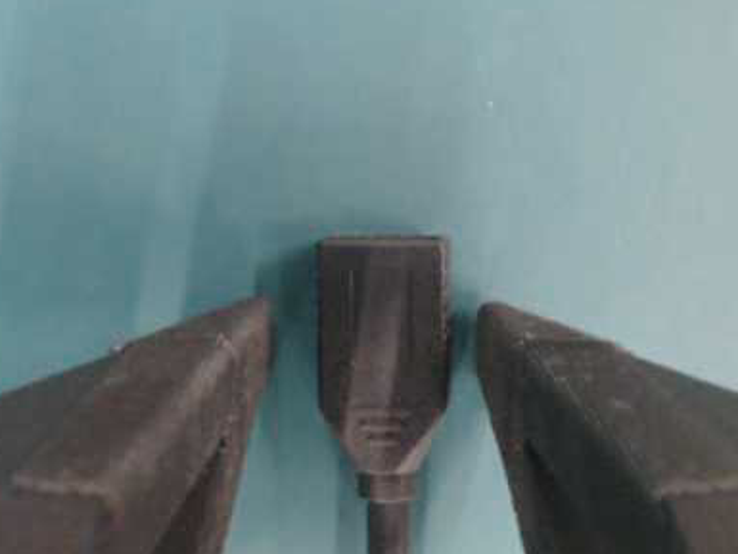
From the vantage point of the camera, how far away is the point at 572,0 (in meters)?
0.161

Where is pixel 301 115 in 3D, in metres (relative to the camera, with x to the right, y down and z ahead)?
(-0.009, -0.021, 0.161)

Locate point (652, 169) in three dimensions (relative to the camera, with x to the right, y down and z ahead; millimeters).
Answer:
(38, -14, 164)

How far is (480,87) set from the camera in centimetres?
16.2

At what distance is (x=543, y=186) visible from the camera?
164 mm

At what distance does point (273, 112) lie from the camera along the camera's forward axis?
16.1 centimetres

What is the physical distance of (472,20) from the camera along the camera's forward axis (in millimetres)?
161

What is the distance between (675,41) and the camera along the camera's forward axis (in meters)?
0.163

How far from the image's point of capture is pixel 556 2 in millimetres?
161

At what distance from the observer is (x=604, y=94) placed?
0.534 ft

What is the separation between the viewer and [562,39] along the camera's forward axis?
0.162 metres
